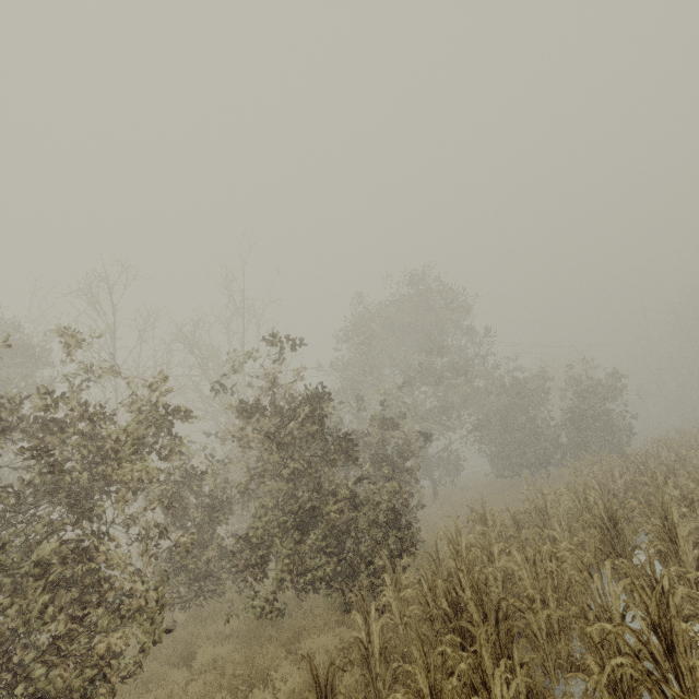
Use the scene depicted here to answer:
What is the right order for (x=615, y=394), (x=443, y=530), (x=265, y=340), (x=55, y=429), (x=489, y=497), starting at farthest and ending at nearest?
1. (x=615, y=394)
2. (x=489, y=497)
3. (x=443, y=530)
4. (x=265, y=340)
5. (x=55, y=429)

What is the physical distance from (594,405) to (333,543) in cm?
1845

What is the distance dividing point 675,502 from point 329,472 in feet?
24.8

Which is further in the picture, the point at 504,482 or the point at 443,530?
the point at 504,482

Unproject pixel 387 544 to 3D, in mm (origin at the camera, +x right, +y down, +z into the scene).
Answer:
(811, 4197, 7523)

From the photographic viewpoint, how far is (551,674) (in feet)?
15.2

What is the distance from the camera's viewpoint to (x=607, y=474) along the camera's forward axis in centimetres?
1088

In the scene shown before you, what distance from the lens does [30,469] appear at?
16.8 feet

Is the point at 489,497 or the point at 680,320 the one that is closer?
the point at 489,497

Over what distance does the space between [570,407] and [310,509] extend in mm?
17313

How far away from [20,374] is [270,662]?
1244 centimetres

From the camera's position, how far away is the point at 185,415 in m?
5.77

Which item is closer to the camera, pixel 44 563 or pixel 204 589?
pixel 44 563

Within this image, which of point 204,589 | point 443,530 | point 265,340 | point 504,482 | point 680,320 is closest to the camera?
point 265,340

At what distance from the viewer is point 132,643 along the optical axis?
8.50 m

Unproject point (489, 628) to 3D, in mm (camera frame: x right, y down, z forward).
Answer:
(1556, 3094, 3875)

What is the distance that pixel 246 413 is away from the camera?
7.24m

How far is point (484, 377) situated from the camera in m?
24.0

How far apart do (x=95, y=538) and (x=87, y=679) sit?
5.12 ft

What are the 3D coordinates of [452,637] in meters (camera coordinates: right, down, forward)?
(1.20, 3.36, 4.08)

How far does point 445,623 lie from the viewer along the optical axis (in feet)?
15.9

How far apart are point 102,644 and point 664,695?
5.91 metres
